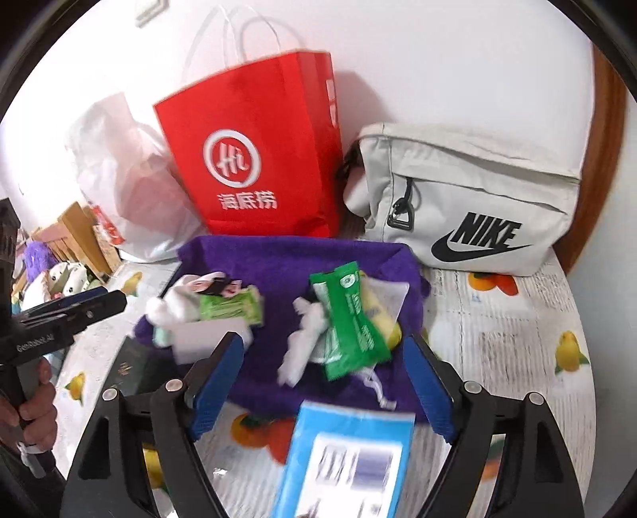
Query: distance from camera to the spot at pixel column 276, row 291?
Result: 31.6 centimetres.
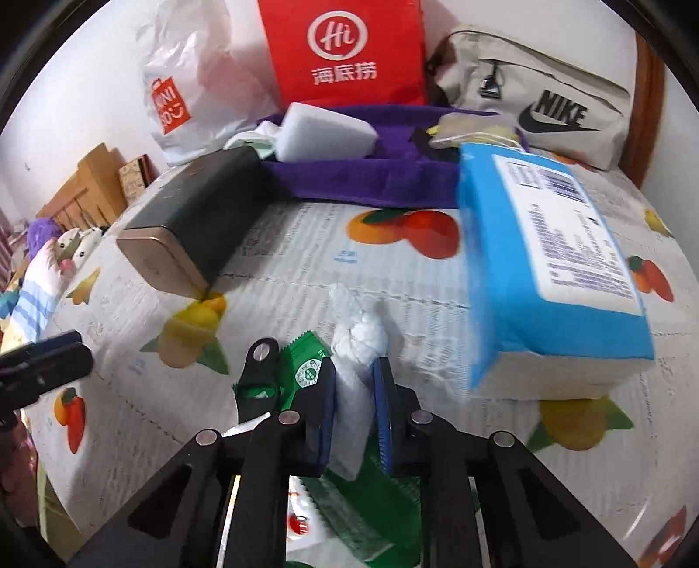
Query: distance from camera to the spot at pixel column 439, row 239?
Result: 18.0 centimetres.
